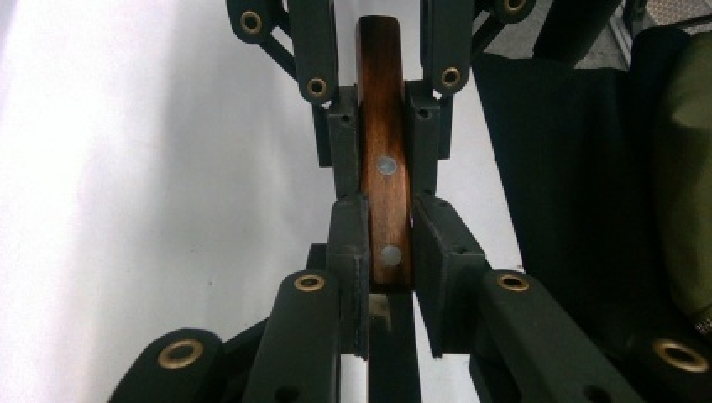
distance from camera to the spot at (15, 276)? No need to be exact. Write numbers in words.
fourteen centimetres
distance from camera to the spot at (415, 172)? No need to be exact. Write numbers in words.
ten centimetres
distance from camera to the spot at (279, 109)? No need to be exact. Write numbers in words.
eighteen centimetres
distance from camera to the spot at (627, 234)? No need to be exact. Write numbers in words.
twenty-two centimetres
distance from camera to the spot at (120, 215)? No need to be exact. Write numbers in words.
fifteen centimetres
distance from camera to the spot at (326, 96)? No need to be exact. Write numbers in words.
ten centimetres
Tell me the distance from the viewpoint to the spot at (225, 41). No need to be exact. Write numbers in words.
nineteen centimetres
